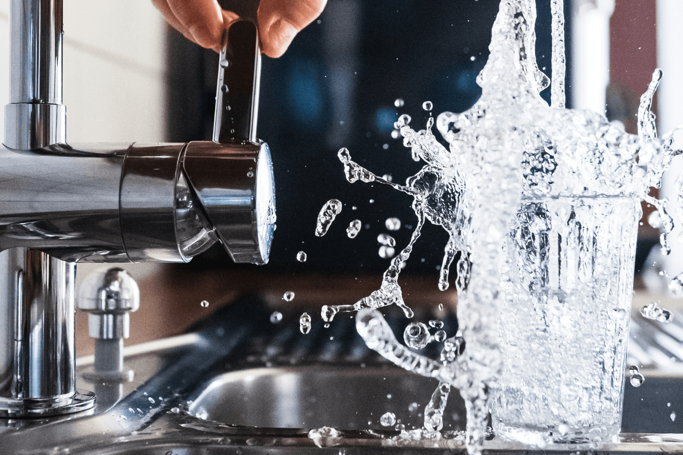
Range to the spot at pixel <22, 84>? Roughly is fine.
about 45 cm
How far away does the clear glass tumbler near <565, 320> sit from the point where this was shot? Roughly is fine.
about 45 cm
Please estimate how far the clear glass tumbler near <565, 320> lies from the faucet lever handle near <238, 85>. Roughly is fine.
about 18 cm
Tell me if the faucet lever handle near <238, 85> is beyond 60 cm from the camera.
no
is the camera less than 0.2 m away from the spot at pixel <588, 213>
no
